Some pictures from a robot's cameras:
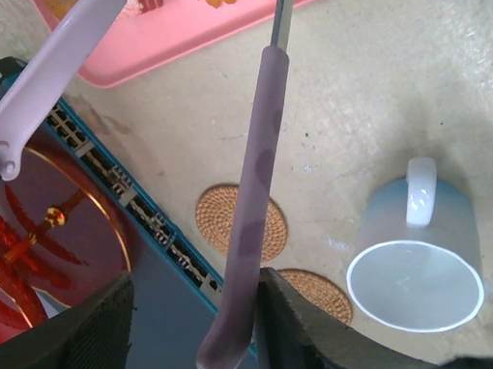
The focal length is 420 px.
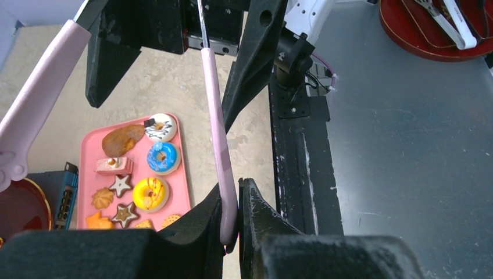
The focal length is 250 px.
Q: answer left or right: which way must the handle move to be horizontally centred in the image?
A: right
